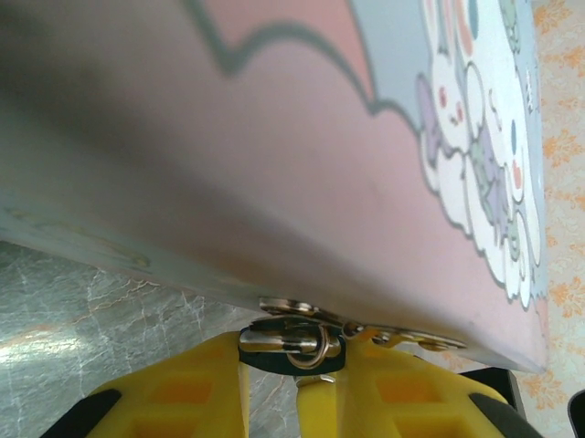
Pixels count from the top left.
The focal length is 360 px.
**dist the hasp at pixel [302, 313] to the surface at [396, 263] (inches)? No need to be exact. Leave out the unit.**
1

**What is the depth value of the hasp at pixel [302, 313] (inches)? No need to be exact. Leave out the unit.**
3

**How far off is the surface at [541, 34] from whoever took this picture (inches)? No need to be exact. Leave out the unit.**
23

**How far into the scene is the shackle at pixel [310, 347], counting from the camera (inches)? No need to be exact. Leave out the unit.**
3

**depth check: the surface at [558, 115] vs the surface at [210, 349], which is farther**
surface at [558, 115]

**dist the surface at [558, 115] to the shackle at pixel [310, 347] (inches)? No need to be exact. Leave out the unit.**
26

